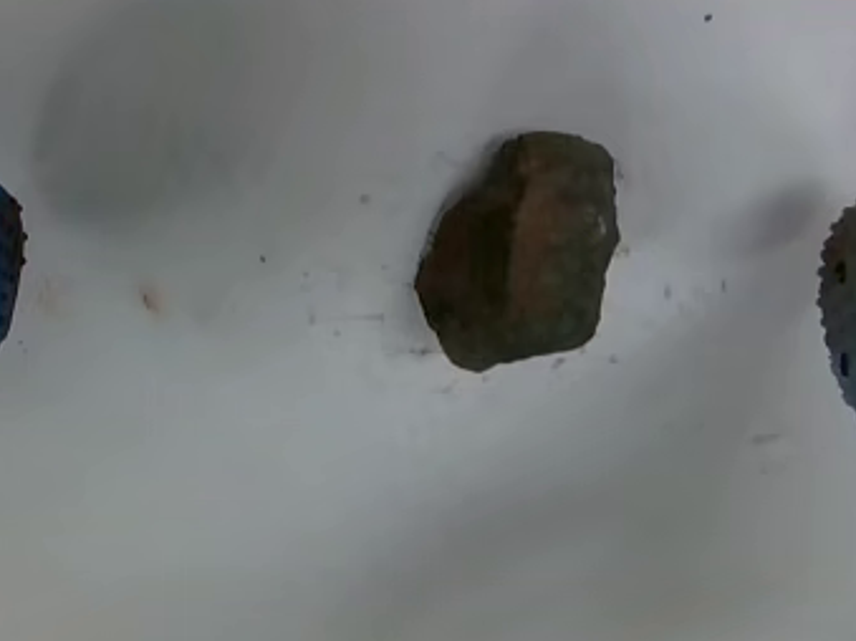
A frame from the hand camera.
Depth of the stone near (x=516, y=248) from the viewer?
I'd estimate 4 in.
Does the stone near (x=516, y=248) measure wider than 2 in across? Answer yes or no.
no
Now find how far the stone near (x=516, y=248) is from the white sheet near (x=251, y=599).
~3 in
